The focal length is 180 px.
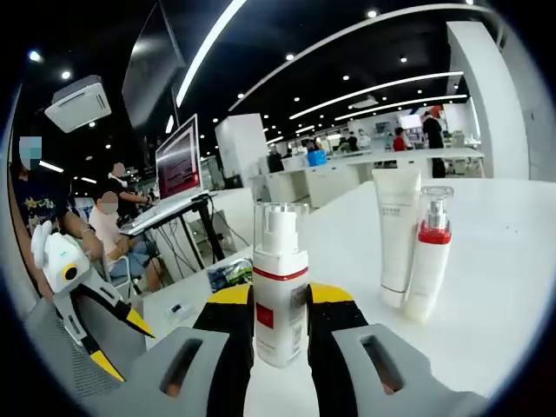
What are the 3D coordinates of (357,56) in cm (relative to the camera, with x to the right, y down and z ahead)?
(149.4, -284.6, 242.8)

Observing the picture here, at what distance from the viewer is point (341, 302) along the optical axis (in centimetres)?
8.1

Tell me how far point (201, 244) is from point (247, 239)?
1074 mm

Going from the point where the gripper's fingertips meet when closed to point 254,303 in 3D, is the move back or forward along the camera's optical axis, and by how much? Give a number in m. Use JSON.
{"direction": "back", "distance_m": 0.032}

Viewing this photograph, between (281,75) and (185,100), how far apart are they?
2043 mm

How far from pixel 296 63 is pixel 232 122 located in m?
2.230

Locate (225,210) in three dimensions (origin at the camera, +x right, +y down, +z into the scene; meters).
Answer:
(-0.582, 0.058, 1.926)

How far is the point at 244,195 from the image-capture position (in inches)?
81.06

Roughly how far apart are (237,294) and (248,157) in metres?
4.524

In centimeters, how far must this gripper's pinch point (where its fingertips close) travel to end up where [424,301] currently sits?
16.3

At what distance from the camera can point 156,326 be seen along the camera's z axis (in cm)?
23.5

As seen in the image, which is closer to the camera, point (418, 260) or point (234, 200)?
point (418, 260)

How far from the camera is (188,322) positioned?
9.92 inches

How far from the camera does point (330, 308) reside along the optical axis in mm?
77

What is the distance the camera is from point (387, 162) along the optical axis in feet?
6.987

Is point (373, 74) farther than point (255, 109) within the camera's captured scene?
No

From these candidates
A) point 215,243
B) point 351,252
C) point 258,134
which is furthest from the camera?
point 258,134

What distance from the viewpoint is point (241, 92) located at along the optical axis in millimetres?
3438

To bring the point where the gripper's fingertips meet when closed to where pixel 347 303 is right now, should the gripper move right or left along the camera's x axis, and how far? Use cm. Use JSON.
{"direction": "right", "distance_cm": 2.3}

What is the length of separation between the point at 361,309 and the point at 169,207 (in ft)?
1.510

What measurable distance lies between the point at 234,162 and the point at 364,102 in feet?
14.643

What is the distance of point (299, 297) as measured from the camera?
0.091 m

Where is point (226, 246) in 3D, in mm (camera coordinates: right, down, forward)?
(-664, 512, 2196)

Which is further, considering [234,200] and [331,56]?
[331,56]

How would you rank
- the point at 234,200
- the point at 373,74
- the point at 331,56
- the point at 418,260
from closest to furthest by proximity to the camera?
the point at 418,260 → the point at 234,200 → the point at 331,56 → the point at 373,74

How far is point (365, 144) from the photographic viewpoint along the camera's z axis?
469.6 cm

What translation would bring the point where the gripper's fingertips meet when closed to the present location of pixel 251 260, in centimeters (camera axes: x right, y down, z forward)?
(-8.1, 8.1, 31.3)
